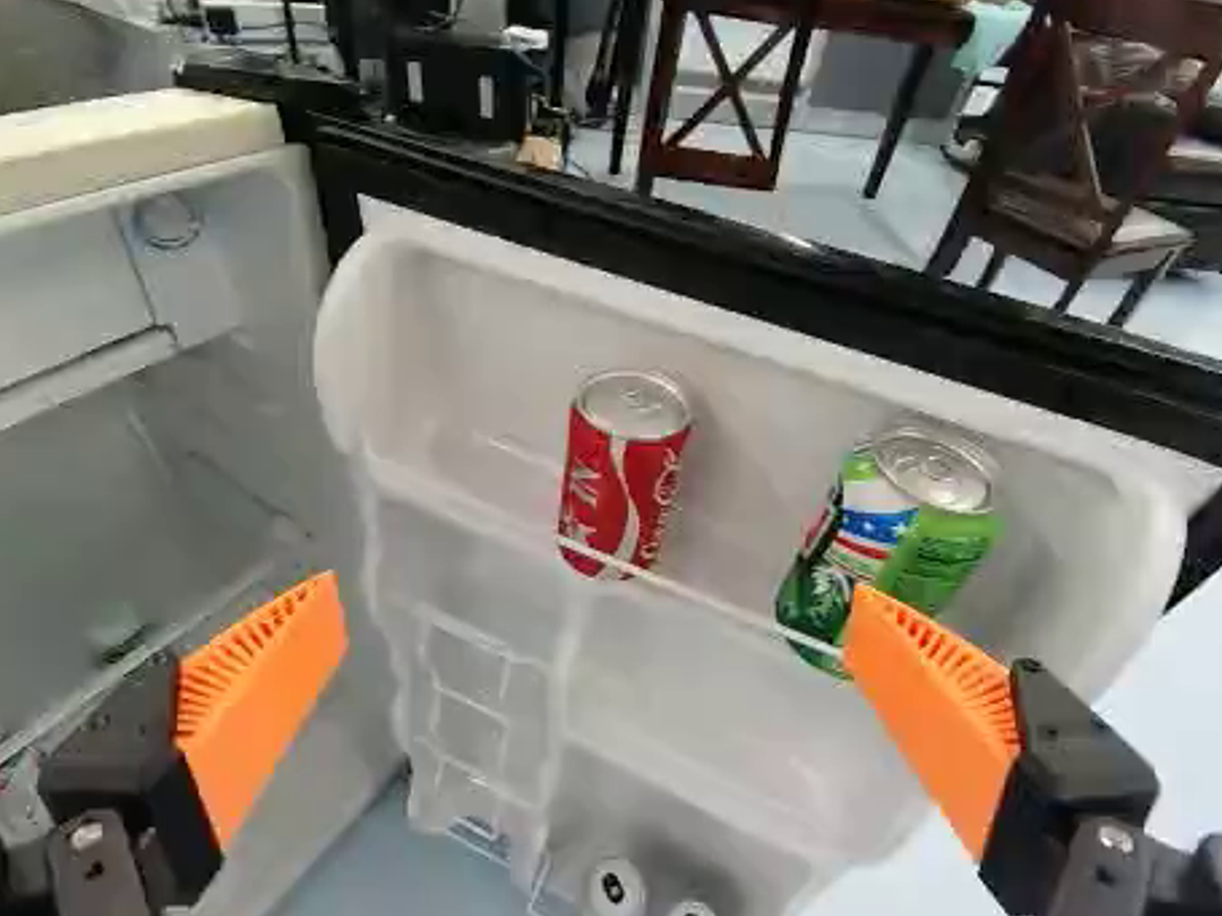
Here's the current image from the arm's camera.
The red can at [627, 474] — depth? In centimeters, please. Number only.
28.9
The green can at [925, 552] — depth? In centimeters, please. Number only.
24.7
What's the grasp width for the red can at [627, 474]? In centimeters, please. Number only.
5.2
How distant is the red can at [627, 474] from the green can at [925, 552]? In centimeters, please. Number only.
12.4
